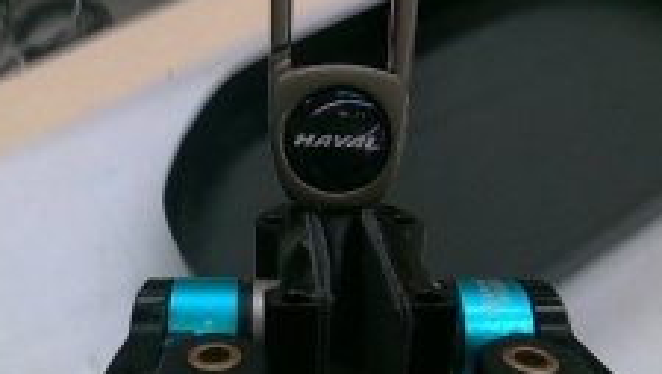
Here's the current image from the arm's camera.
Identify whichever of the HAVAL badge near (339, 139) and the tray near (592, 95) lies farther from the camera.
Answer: the tray
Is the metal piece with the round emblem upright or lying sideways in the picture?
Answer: Upright
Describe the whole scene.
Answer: A black gripper with shiny blue cylindrical parts is in the foreground, its jaws at the bottom of a metal piece with a round dark emblem. Behind it, a large dark tray-like object with a rounded corner lies on a pale surface. A light wood-coloured strip and some blurry dark shapes are in the upper left.
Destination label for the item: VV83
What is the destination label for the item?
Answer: VV83
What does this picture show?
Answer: A black gripper with blue parts is at a metal keychain-like piece bearing a round black emblem, with a dark tray-like object behind it.
